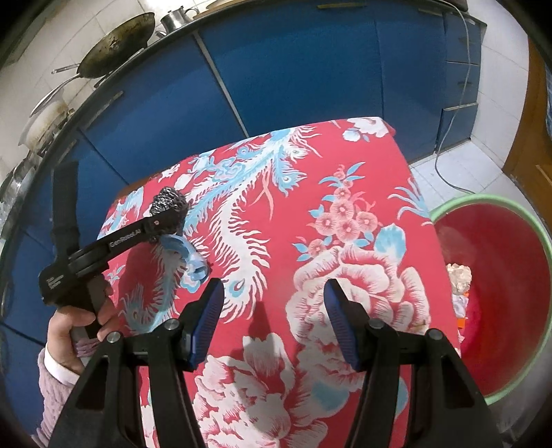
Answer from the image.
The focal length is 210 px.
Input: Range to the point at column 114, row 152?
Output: 429 mm.
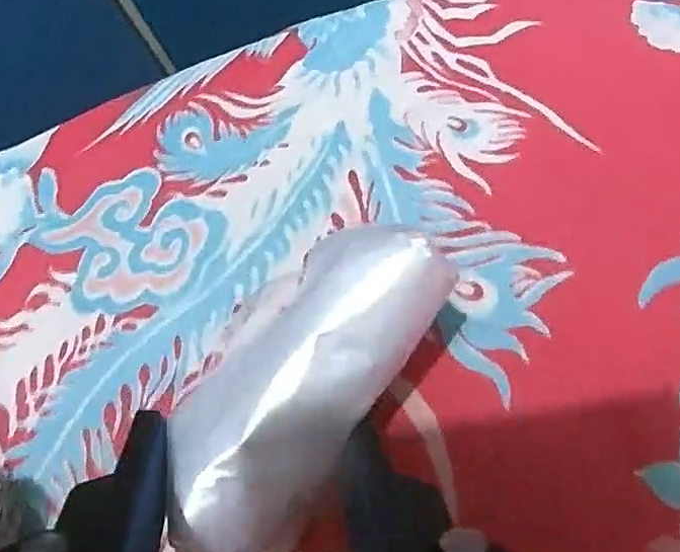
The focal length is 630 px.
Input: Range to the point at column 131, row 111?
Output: 203 mm.
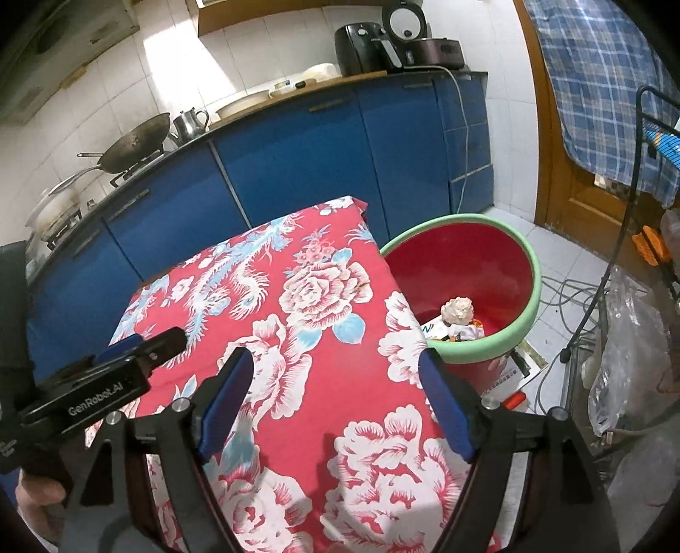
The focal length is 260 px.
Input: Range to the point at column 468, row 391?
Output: 80 mm.
